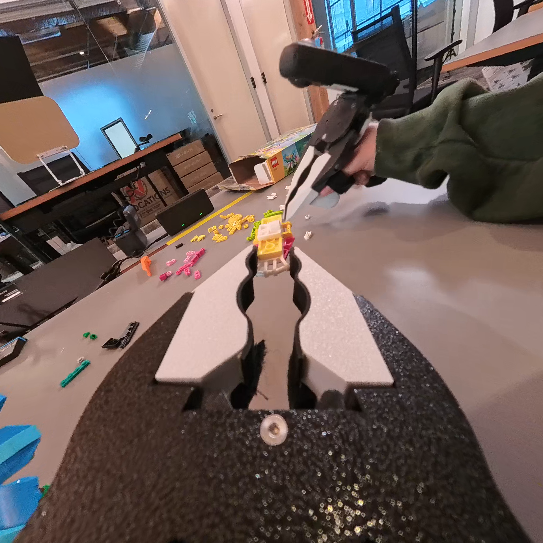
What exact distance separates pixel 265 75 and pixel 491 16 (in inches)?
138.12

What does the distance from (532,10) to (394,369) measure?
9.539 ft

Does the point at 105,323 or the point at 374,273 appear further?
the point at 105,323

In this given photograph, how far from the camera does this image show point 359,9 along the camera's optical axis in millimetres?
4466

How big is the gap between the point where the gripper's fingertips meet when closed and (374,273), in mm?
125

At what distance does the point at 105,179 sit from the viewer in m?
1.450

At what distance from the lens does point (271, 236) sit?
0.493 ft

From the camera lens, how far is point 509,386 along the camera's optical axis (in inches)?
4.94

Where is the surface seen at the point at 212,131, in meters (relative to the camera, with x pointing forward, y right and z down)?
(3.780, -0.983, -2.321)

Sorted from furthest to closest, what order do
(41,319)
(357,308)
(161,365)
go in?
(41,319) → (357,308) → (161,365)

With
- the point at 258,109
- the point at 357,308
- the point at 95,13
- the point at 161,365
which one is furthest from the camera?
the point at 258,109

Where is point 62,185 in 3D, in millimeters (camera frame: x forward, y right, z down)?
(1263, -1158, -478)

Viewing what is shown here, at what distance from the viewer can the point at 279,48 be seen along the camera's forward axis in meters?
3.945

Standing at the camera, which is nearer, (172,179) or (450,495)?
(450,495)

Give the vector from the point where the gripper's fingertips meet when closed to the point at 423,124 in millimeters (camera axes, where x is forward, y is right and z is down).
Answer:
(75, 151, -131)

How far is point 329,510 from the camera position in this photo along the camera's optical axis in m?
0.040

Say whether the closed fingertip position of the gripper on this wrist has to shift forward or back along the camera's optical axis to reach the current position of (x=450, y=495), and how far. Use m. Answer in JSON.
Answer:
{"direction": "back", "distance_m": 0.111}

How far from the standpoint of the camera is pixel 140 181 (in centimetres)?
342.0

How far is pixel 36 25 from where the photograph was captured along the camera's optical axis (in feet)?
8.013

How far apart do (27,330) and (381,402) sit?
27.19 inches

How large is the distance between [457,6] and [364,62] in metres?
6.297

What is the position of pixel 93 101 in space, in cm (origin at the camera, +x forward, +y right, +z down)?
(286.0, -223.1, -213.2)

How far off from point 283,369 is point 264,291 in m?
0.101

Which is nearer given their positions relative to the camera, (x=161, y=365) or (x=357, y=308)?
(x=161, y=365)

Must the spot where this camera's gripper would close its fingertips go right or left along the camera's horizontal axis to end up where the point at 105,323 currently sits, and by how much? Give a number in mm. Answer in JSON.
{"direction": "left", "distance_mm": 243}

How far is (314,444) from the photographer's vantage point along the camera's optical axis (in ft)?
0.156

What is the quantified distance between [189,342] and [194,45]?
4.690 meters
